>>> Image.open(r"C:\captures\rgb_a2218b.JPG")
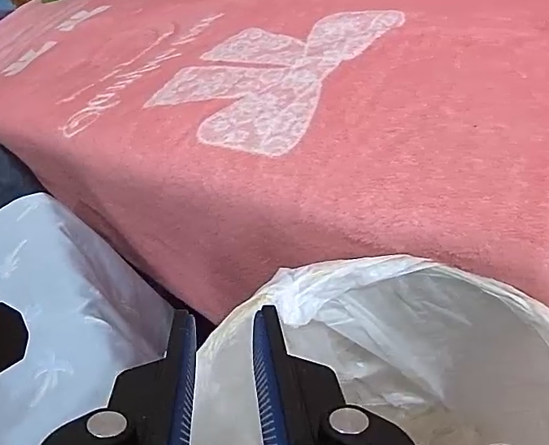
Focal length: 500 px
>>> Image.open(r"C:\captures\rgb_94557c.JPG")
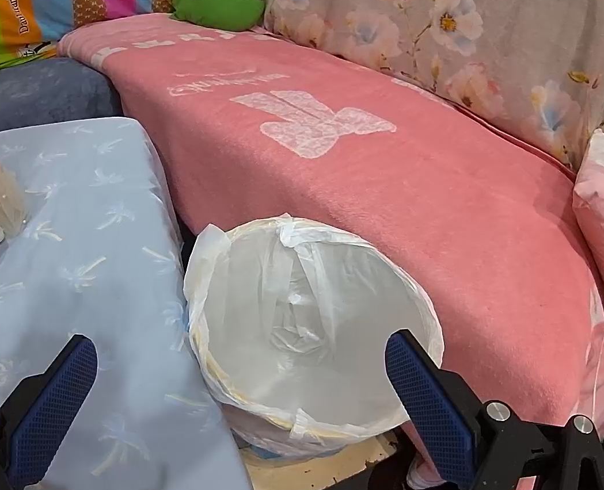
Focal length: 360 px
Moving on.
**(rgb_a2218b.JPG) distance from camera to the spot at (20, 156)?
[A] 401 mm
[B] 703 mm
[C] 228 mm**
[B]

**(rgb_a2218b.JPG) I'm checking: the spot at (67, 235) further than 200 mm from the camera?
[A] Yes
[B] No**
[A]

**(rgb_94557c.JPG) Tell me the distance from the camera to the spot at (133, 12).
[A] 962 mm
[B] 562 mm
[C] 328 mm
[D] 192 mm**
[A]

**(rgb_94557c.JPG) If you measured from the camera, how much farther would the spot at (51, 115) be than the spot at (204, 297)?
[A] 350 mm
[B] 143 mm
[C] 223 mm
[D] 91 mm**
[A]

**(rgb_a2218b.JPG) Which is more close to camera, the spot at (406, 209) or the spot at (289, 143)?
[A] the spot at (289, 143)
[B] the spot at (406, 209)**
[B]

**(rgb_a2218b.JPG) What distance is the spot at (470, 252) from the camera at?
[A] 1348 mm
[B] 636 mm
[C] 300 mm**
[C]

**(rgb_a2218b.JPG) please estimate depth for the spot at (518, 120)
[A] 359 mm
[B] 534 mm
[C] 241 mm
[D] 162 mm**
[A]

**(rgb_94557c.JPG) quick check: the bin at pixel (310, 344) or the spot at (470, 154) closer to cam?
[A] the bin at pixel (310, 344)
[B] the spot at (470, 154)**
[A]

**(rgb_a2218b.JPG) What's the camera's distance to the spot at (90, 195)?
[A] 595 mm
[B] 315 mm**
[A]

